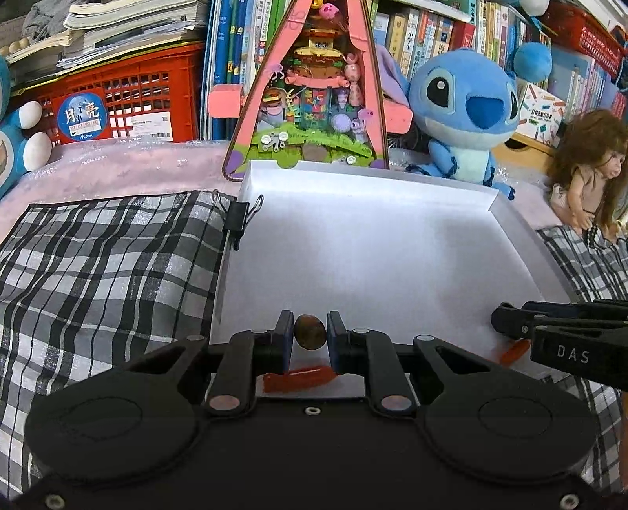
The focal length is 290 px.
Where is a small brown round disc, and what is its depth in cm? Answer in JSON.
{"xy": [309, 334], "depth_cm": 14.3}
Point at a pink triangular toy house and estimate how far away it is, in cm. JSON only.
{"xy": [309, 98], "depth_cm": 26.8}
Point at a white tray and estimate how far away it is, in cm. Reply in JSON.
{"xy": [369, 173], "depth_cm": 28.4}
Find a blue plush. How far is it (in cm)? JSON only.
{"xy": [466, 110], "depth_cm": 25.5}
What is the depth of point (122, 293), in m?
0.17
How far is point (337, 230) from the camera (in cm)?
25.1
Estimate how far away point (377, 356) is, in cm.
8.2
